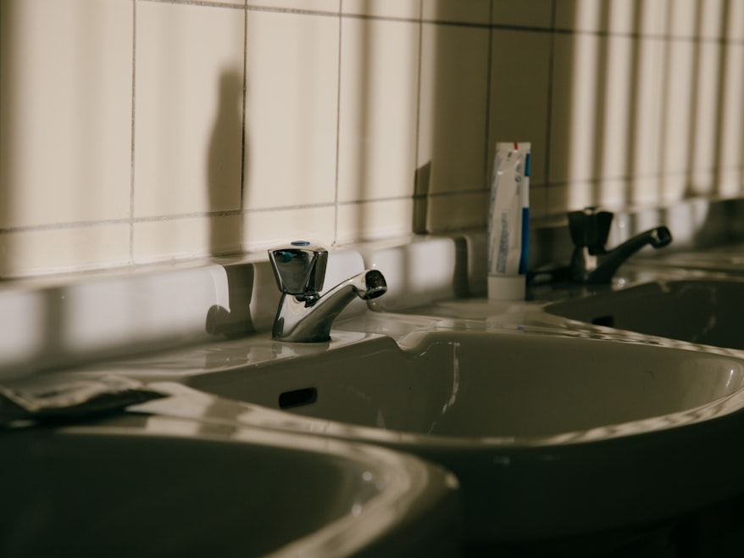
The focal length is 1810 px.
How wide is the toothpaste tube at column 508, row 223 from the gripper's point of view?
approximately 0.04 m
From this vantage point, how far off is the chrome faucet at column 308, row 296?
approximately 1.57 m
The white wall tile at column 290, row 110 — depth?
approximately 1.72 m
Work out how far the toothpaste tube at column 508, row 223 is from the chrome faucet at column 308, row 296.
approximately 0.34 m
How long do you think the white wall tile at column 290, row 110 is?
approximately 0.18 m
